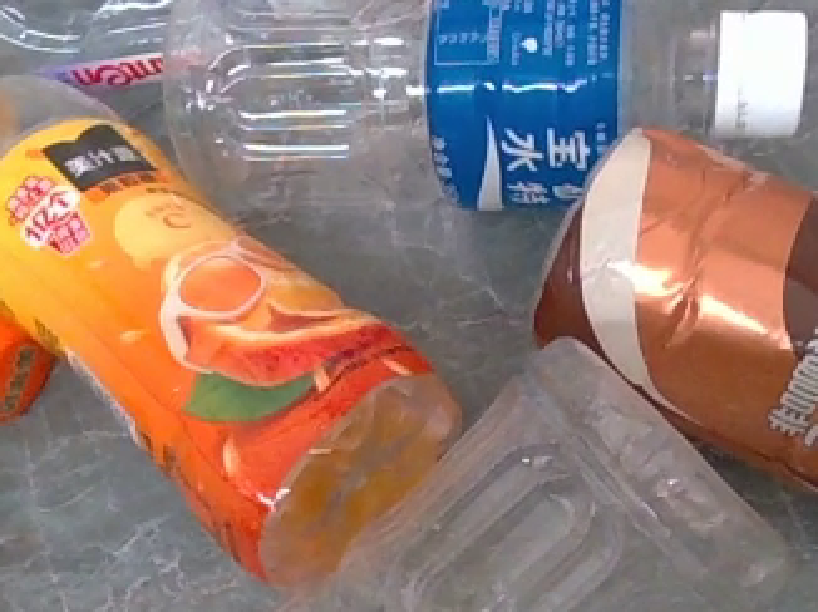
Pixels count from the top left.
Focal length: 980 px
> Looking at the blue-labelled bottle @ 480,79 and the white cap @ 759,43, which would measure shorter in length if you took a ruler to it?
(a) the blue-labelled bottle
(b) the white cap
b
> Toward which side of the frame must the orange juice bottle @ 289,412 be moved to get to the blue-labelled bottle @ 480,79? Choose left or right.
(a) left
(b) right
b
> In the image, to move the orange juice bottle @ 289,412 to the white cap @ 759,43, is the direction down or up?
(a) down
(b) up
b
